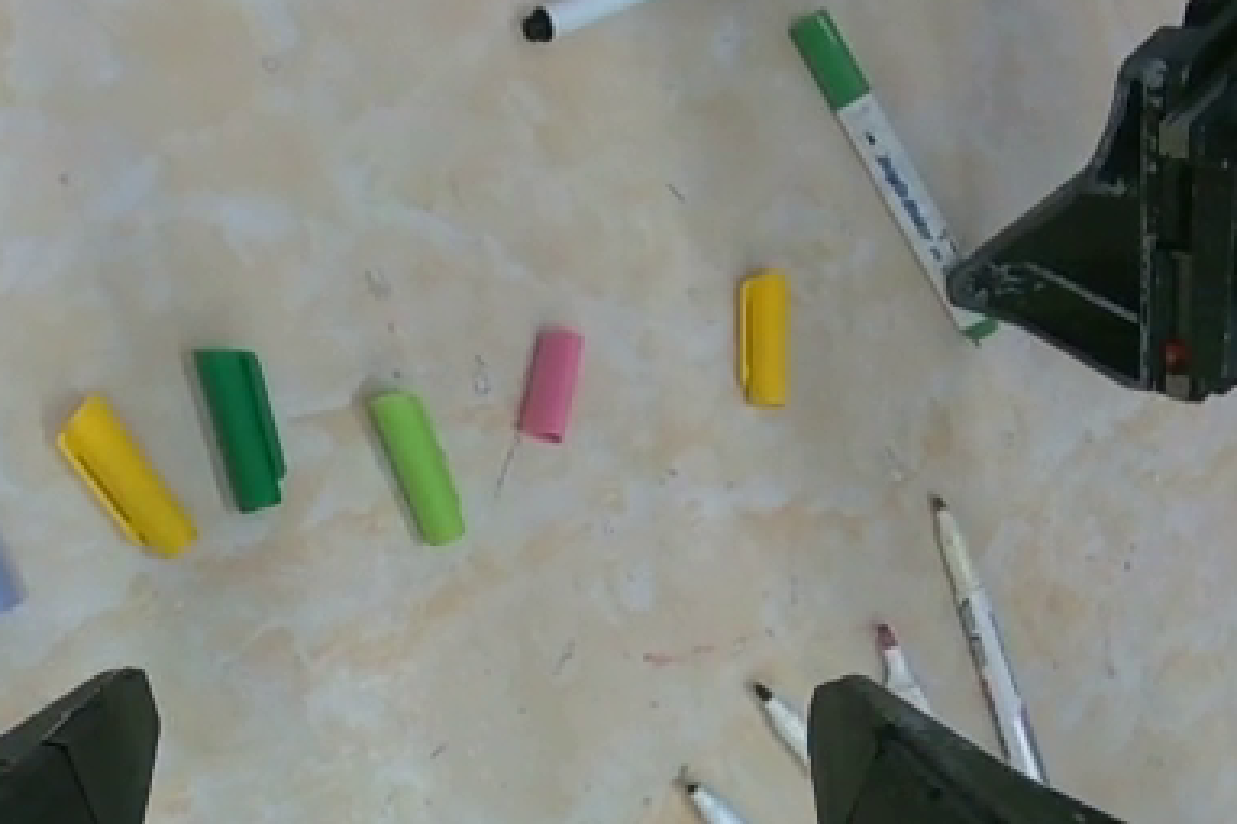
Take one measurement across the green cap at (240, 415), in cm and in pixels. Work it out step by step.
Actual size ≈ 3.9 cm
Opposite edges: (224, 350), (263, 507)
Size in pixels = √((263 − 224)² + (507 − 350)²) = 162 px
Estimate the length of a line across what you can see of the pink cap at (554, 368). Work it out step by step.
Actual size ≈ 3.2 cm
Opposite edges: (540, 437), (564, 326)
Size in pixels = √((564 − 540)² + (437 − 326)²) = 114 px
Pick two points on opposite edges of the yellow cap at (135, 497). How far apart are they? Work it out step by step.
Actual size ≈ 4.0 cm
Opposite edges: (73, 413), (177, 554)
Size in pixels = √((177 − 73)² + (554 − 413)²) = 175 px
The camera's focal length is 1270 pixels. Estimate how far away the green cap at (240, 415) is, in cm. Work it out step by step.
Distance = focal length × actual size ÷ size in pixels = 1270 × 3.9 ÷ 162 = 30.6 cm
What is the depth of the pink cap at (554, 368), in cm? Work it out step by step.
Distance = focal length × actual size ÷ size in pixels = 1270 × 3.2 ÷ 114 = 35.6 cm
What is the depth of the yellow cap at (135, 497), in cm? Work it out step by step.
Distance = focal length × actual size ÷ size in pixels = 1270 × 4.0 ÷ 175 = 29.0 cm
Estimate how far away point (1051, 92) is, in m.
0.466
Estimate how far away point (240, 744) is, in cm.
31.6
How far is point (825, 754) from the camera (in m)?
0.143
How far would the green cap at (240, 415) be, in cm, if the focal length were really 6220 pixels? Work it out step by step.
Distance = focal length × actual size ÷ size in pixels = 6220 × 3.9 ÷ 162 = 149.7 cm
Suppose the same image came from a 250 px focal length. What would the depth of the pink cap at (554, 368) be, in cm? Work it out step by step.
Distance = focal length × actual size ÷ size in pixels = 250 × 3.2 ÷ 114 = 7.0 cm
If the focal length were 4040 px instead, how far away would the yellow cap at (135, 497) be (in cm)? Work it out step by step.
Distance = focal length × actual size ÷ size in pixels = 4040 × 4.0 ÷ 175 = 92.3 cm
